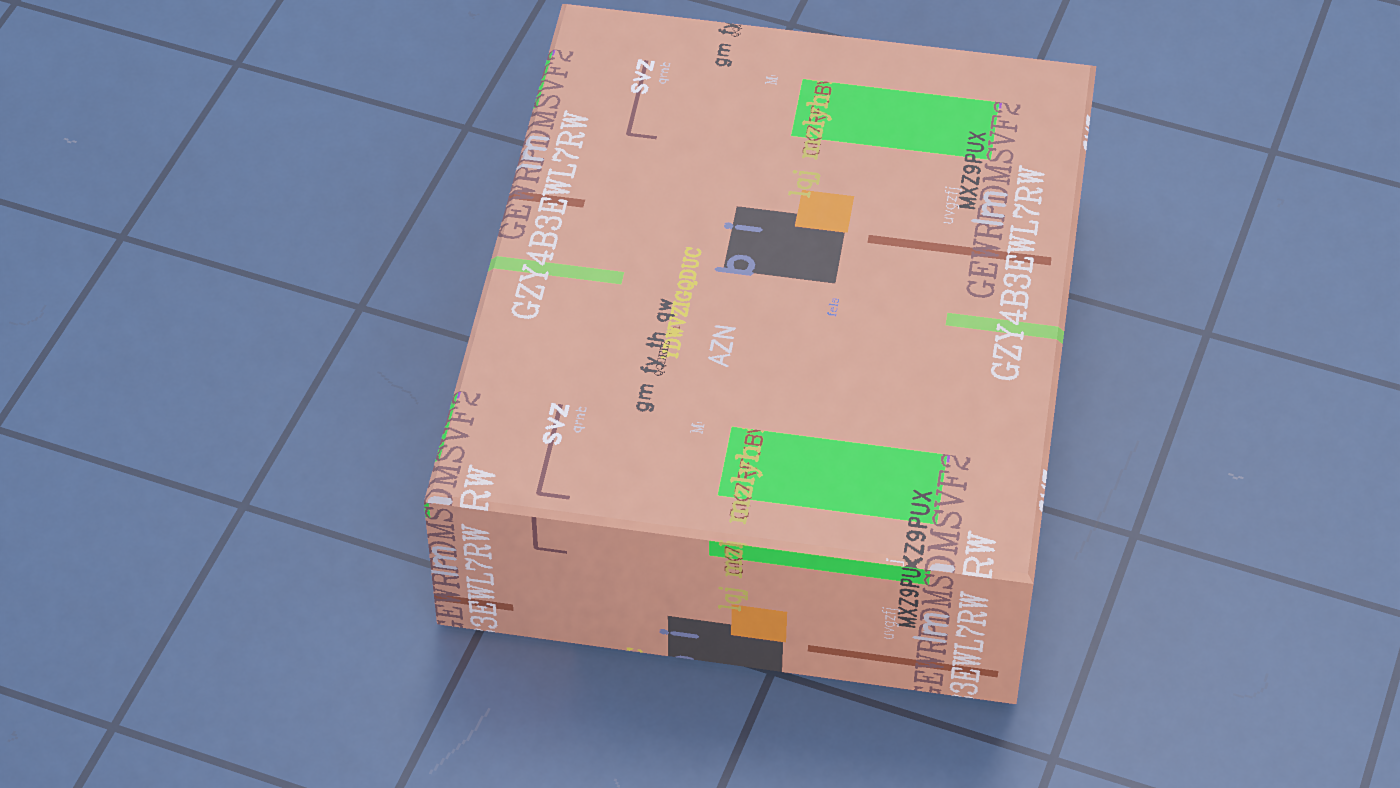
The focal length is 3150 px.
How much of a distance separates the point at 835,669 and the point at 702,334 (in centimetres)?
4.5

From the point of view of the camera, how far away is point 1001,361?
15.46 inches

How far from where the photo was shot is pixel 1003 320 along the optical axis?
397mm

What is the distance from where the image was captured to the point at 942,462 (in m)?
0.38

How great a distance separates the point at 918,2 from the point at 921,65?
0.161ft

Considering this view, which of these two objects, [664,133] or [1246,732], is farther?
[664,133]

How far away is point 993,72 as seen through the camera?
425 millimetres

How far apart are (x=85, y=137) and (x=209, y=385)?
0.169 ft

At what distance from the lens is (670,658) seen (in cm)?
39.7

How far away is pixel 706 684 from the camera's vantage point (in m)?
0.40

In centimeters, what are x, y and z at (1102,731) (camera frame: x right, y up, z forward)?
(5.0, -4.2, 39.0)

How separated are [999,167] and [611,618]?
3.13 inches

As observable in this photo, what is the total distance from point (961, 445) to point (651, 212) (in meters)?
0.05

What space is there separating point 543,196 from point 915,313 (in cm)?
5.2

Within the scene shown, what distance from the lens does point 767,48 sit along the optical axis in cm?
42.8

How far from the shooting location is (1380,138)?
455mm

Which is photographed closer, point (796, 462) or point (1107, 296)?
point (796, 462)

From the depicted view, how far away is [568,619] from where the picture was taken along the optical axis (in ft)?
1.29

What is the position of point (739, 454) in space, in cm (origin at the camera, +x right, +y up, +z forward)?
(0.5, -0.7, 38.3)

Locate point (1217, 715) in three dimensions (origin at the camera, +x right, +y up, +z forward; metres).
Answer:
(0.064, -0.040, 0.392)

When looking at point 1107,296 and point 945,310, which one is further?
point 1107,296
